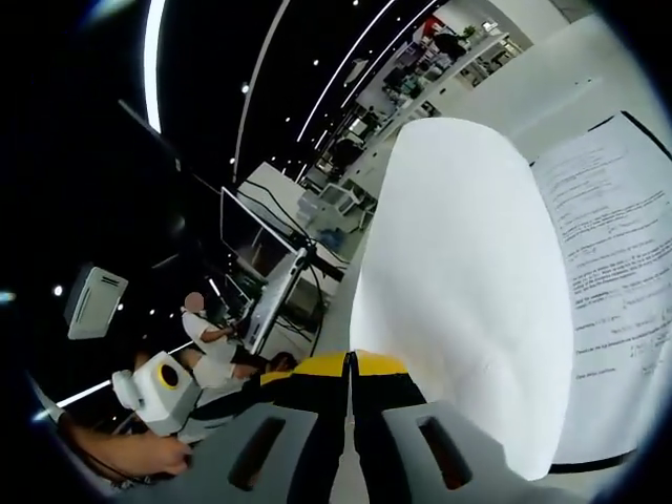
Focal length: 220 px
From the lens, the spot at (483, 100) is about 17.3 inches away.
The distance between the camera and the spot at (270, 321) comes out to 16.6 inches.
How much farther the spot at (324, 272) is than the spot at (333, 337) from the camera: 11.3 inches.
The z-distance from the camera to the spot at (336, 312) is 18.9 inches.
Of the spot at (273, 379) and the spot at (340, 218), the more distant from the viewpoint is the spot at (340, 218).
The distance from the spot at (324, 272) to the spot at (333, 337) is 12.2 inches.
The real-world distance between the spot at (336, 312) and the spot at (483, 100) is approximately 29.0 inches.
